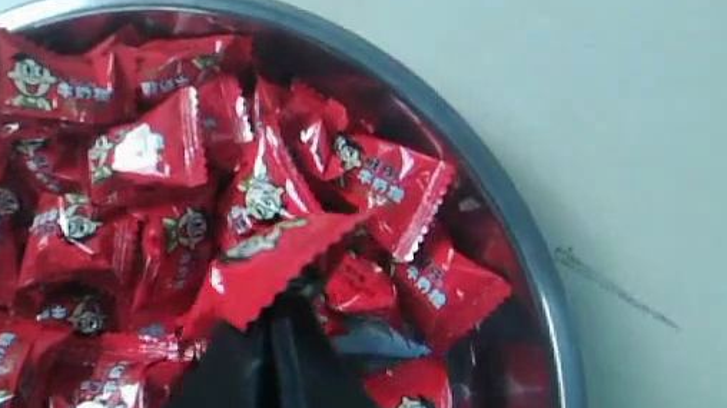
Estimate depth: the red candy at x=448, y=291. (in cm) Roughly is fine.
about 20 cm
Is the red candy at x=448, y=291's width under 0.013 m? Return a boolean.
false
